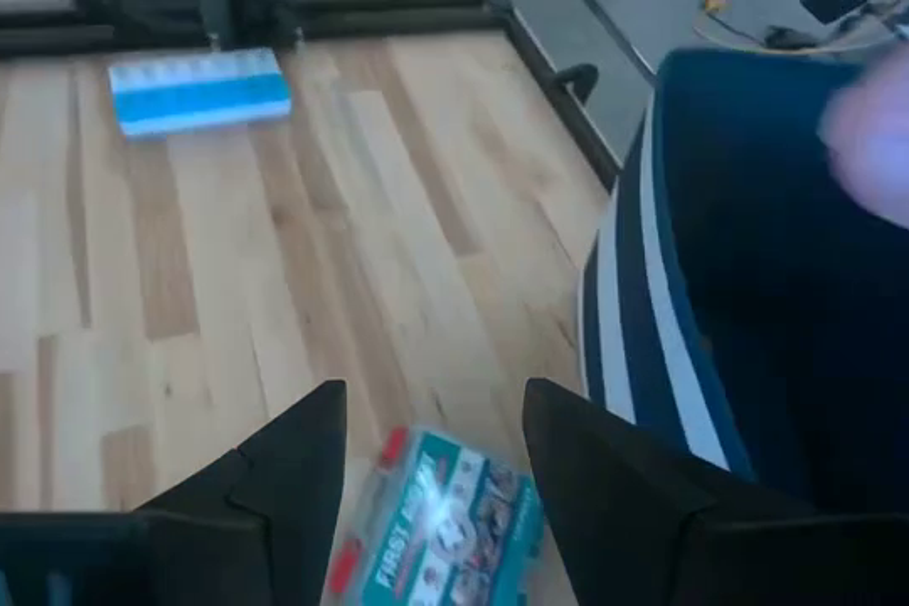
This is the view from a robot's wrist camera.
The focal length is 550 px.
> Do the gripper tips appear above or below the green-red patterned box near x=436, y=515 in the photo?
Above
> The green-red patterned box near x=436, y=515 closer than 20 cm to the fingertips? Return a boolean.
False
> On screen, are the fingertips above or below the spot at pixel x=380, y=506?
Above
